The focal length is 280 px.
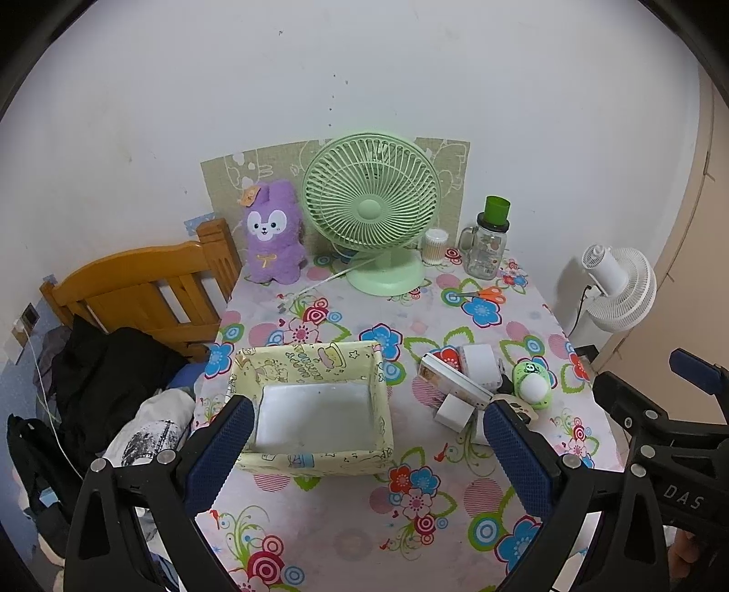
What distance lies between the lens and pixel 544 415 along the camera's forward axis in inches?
14.54

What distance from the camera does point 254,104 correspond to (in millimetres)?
405

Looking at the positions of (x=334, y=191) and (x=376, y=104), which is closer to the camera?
(x=334, y=191)

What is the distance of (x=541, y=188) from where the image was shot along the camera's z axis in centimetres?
58.1

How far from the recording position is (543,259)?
75.6 cm

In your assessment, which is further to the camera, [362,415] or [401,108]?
[401,108]

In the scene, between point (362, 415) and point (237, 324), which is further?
point (237, 324)

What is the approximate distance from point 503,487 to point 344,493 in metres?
0.218

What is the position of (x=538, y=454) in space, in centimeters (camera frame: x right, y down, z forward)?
(5.4, 4.3, 6.9)

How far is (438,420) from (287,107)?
0.626 meters

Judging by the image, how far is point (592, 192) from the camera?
1.889ft

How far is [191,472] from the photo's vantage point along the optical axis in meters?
0.061

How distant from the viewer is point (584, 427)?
341 millimetres

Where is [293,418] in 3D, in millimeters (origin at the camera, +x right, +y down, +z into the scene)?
(-108, 148, 383)

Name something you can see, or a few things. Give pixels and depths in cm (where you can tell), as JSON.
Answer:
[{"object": "swab jar", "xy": [434, 246], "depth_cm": 61.0}, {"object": "flowered tablecloth", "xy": [410, 496], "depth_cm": 30.9}, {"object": "purple plush", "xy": [273, 232], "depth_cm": 53.6}, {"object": "yellow patterned box", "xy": [315, 359], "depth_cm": 37.6}, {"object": "green-lidded glass jar", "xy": [490, 246]}, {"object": "green fan", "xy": [369, 210], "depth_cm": 39.0}]

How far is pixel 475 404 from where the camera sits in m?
0.370

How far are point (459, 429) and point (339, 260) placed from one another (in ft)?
1.535

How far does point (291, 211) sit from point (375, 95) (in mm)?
301
